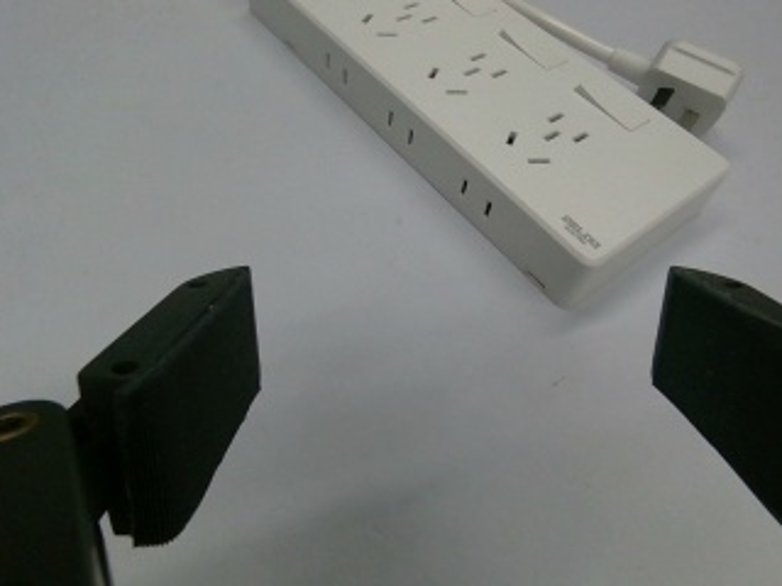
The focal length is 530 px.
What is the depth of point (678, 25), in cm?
29.8
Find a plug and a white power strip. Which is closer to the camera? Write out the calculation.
Plug: pixel (690, 79), depth ≈ 21.4 cm
White power strip: pixel (575, 177), depth ≈ 18.1 cm
Compare the depths: 18.1 < 21.4
Closer to the camera: white power strip
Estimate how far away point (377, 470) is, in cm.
14.5
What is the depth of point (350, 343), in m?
0.165
